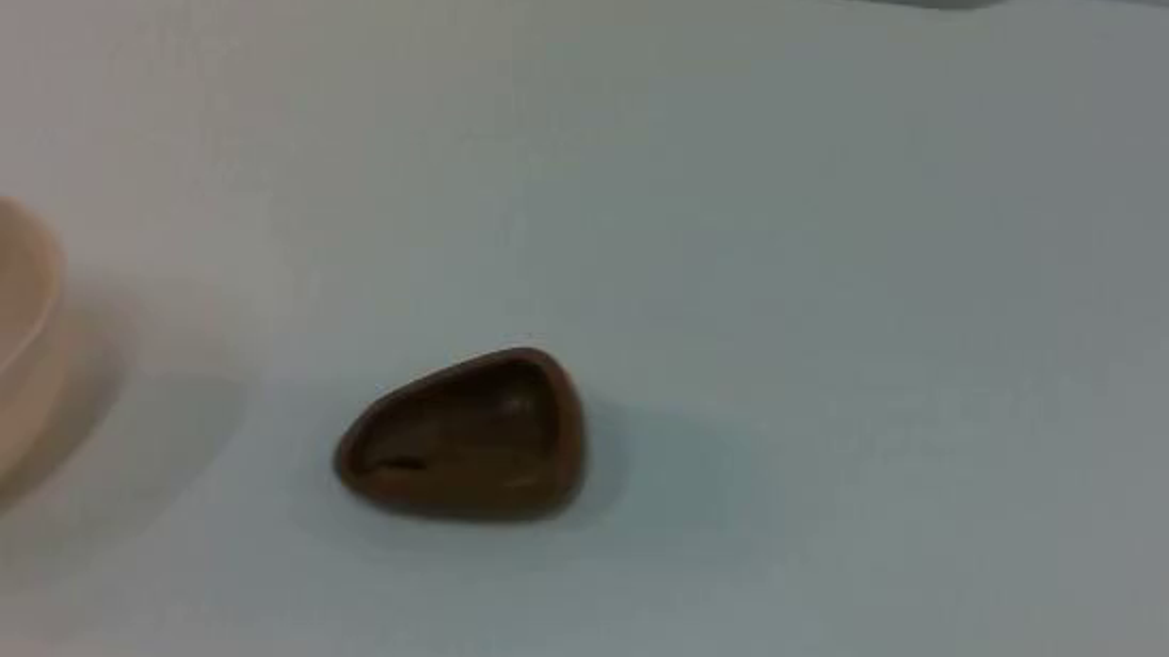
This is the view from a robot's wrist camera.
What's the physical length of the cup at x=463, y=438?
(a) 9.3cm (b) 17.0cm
a
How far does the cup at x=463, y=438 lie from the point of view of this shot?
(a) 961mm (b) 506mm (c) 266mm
b
